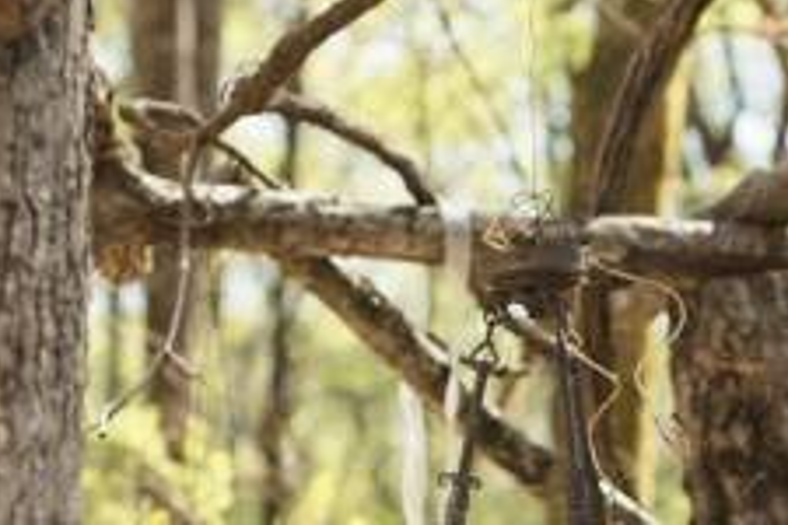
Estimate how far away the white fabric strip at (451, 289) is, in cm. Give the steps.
Opposite edges: (452, 200), (457, 425)
Real span ≈ 35.6 cm
Span in pixels = √((457 - 452)² + (425 - 200)²) = 225 px
Focal length ≈ 5820 px
Distance = focal length × real span / span in pixels = 5820 × 35.6 / 225 = 920.9 cm
